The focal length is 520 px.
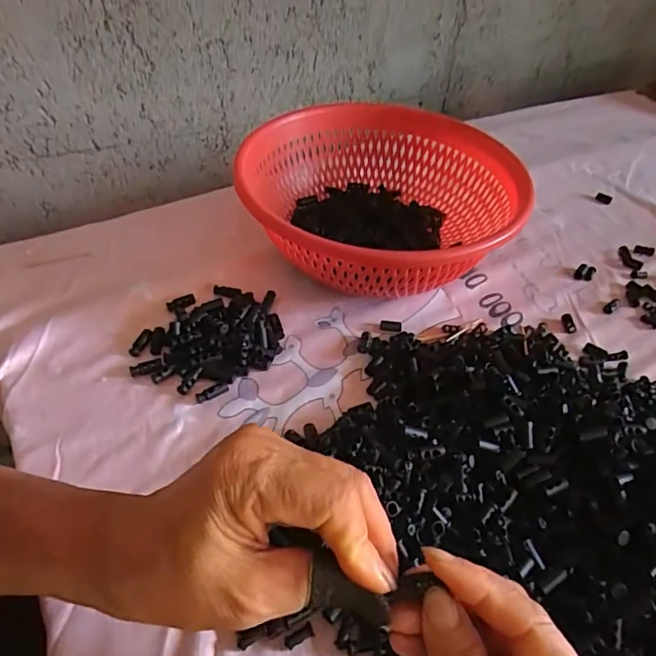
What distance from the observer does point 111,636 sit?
28.0 cm

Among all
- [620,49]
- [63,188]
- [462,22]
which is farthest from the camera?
[620,49]

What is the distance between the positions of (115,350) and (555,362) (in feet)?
1.140

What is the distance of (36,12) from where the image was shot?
59.0 cm

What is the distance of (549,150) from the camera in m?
0.686

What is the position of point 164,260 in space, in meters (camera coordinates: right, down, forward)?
(-0.157, -0.064, 0.496)

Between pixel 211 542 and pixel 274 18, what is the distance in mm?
735

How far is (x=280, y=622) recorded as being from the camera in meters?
0.286

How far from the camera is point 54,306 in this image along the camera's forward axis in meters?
0.445

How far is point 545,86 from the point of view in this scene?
1.055 meters

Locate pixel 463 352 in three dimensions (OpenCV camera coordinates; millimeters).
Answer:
(110, 20, 417)

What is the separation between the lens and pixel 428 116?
533 mm

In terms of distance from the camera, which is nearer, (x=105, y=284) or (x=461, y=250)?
(x=461, y=250)

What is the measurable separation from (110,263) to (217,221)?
11.4 centimetres

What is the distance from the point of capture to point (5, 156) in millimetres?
681

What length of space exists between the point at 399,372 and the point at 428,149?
27.4cm

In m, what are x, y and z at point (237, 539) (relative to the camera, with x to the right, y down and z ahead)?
(-0.036, 0.083, 0.202)

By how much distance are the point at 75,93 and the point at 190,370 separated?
0.486 meters

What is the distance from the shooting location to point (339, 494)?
19.7 cm

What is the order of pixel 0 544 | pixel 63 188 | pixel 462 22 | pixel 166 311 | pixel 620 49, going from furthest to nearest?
1. pixel 620 49
2. pixel 462 22
3. pixel 63 188
4. pixel 166 311
5. pixel 0 544

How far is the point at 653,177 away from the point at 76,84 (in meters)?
0.754

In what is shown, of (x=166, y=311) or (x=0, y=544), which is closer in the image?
(x=0, y=544)

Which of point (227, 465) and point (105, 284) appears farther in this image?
point (105, 284)
